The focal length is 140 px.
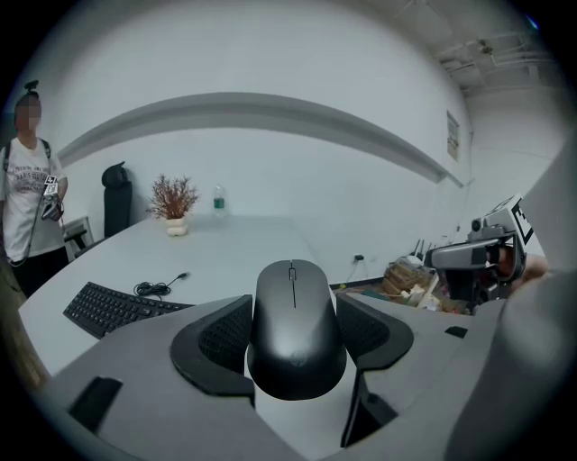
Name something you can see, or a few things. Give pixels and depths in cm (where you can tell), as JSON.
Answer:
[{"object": "dark grey mouse", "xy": [297, 329], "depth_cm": 7.3}, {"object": "dark jug", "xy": [115, 197]}, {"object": "bottle", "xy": [218, 203], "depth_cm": 78.3}, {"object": "person", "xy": [26, 212]}, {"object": "keyboard", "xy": [113, 307]}, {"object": "small potted plant", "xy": [173, 206], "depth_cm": 46.1}]

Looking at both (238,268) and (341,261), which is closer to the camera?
(238,268)

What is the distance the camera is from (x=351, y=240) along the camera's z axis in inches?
44.72

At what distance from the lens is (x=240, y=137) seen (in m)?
0.721

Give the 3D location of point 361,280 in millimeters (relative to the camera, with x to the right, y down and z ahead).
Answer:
(776, 555, 1356)

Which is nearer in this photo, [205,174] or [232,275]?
[232,275]

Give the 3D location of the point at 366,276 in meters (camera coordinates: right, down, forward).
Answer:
(0.829, 0.517, 1.354)

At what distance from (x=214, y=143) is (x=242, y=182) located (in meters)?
0.315

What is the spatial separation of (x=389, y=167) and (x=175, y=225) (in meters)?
1.518

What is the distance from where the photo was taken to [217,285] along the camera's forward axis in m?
0.304

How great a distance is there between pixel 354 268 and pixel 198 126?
1726mm

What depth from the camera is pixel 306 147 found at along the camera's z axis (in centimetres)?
81.2

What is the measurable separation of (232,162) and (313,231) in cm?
74.7

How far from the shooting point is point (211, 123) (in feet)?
2.138

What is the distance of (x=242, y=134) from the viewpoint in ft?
2.356

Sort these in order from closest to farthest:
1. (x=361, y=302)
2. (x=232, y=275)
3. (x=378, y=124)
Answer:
1. (x=361, y=302)
2. (x=232, y=275)
3. (x=378, y=124)

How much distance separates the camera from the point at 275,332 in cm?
7.2

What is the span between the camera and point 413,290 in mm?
1101
